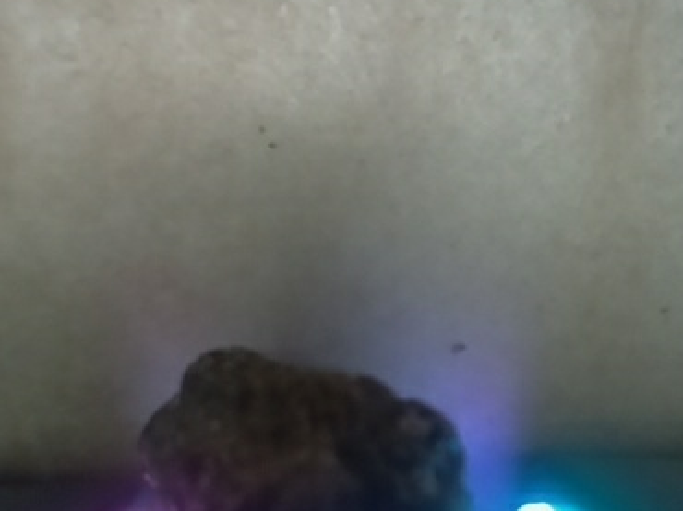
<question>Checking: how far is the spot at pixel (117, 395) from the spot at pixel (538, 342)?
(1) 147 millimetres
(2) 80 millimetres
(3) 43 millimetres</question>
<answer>3</answer>
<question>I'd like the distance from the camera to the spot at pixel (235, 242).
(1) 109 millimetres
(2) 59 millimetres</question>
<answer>2</answer>
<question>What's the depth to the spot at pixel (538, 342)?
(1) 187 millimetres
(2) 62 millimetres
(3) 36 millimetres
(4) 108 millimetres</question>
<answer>2</answer>
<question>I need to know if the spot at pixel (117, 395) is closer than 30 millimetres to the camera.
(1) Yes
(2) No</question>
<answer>2</answer>
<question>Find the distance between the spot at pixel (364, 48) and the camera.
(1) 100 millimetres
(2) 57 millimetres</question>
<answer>2</answer>
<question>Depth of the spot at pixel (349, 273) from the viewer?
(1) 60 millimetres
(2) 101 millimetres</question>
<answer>1</answer>
